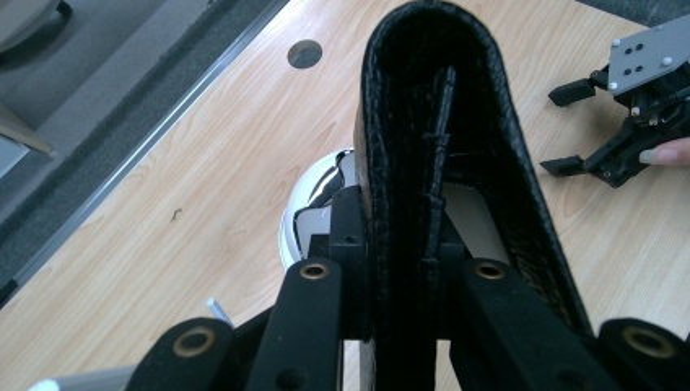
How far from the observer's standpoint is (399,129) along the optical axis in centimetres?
8.5

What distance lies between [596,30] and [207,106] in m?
0.501

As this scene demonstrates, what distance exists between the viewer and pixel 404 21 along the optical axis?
86 mm

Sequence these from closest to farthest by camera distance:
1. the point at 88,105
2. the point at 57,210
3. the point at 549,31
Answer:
the point at 549,31, the point at 57,210, the point at 88,105

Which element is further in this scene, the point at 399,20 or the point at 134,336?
the point at 134,336

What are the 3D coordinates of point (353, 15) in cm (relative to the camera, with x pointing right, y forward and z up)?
(1.5, 48.7, 24.9)

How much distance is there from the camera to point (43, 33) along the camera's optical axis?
1.371 meters

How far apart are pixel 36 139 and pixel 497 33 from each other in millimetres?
1426

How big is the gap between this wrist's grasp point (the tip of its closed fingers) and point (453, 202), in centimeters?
3.2

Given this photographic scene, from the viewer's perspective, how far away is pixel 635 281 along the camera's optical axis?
13.10 inches

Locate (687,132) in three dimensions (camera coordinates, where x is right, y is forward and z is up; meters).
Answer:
(0.279, 0.284, 0.050)

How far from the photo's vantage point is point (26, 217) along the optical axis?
3.665 feet

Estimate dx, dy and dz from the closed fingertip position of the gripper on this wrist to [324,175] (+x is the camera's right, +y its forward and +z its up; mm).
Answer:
(-26, 175, 23)

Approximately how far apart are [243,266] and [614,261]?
0.381 meters

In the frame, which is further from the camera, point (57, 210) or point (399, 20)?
point (57, 210)

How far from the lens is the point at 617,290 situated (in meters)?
0.332

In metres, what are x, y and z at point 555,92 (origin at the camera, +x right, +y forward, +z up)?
(0.235, 0.386, 0.113)

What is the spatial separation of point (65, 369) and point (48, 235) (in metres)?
0.935

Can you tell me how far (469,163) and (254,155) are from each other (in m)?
0.358

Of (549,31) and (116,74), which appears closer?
(549,31)

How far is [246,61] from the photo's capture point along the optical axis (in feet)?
1.599

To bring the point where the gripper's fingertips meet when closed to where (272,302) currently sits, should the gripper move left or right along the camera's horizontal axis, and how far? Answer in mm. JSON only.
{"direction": "left", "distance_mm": 87}

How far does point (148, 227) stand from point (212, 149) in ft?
0.401

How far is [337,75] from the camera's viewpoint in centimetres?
45.8

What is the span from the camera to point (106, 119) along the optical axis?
1196 mm

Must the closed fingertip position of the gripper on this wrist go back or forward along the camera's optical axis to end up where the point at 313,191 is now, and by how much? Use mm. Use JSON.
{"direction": "forward", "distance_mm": 172}

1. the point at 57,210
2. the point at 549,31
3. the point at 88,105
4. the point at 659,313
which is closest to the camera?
the point at 659,313
